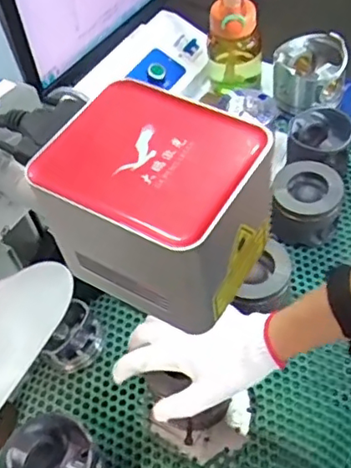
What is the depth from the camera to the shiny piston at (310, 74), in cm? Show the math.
Opposite edges: (308, 33), (308, 109)
Real size across the line of sight ≈ 12.1 cm
Apparent size = 109 - 33 = 76 px
Focal length ≈ 590 px
Distance from the camera = focal length × real size / apparent size = 590 × 12.1 / 76 = 93.9 cm
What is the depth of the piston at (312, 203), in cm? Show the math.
Opposite edges: (307, 160), (307, 246)
Real size across the line of sight ≈ 11.2 cm
Apparent size = 246 - 160 = 86 px
Distance from the camera = focal length × real size / apparent size = 590 × 11.2 / 86 = 76.8 cm
